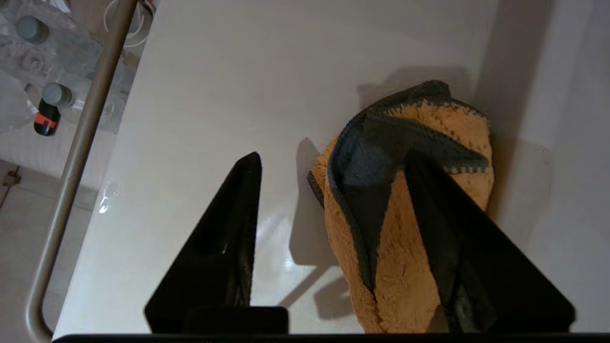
Prompt: closer one? point (359, 140) / point (309, 113)
Response: point (359, 140)

Prompt: Does point (411, 275) lie farther from the camera than point (164, 169)? Reply YES or NO.
Response: NO

Prompt: Estimate the distance between the camera and point (436, 50). Answer in centimeters.
Response: 20.1 centimetres

